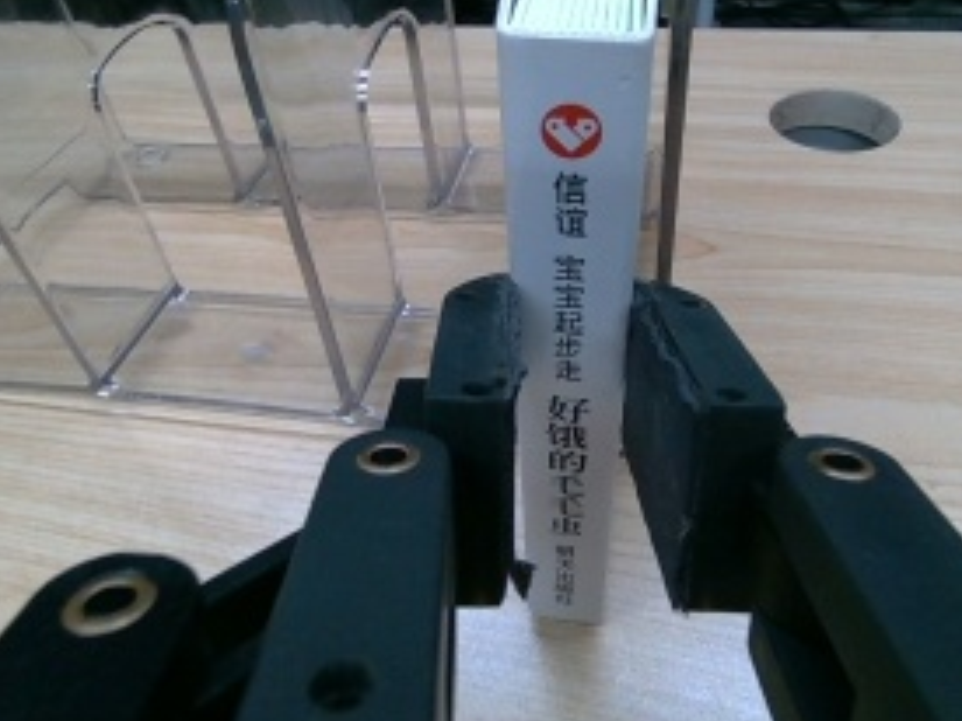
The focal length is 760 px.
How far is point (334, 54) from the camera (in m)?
0.183
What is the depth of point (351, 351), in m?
0.210
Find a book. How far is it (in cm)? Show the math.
Position in the image: (571, 246)
Endpoints: (511, 252), (636, 262)
Span in pixels = sqrt((636 - 511)**2 + (262 - 252)**2) = 125 px
Actual span ~ 1.5 cm
Depth = focal length * actual span / span in pixels = 760 * 1.5 / 125 = 9.1 cm
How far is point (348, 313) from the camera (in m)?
0.206
